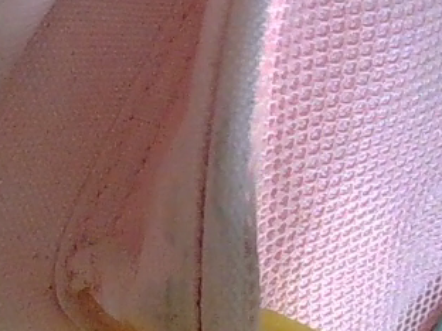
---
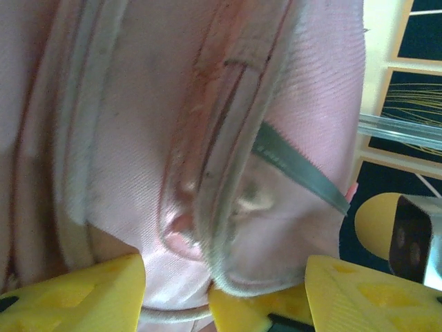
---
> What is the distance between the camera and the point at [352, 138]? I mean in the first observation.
10.5 centimetres
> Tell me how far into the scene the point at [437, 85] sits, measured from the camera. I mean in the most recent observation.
55.8 centimetres
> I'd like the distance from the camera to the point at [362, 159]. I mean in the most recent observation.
77.4 centimetres
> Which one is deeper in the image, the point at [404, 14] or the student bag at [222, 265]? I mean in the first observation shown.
the point at [404, 14]
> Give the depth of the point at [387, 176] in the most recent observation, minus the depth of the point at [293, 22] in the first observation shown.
64.9 centimetres
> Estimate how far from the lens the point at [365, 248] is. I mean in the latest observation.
71.1 centimetres
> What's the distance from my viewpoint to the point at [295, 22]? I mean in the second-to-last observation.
9.0 centimetres
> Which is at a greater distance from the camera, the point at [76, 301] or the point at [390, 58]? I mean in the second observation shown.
the point at [390, 58]
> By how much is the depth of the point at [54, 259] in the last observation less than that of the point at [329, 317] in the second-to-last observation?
3.9 centimetres
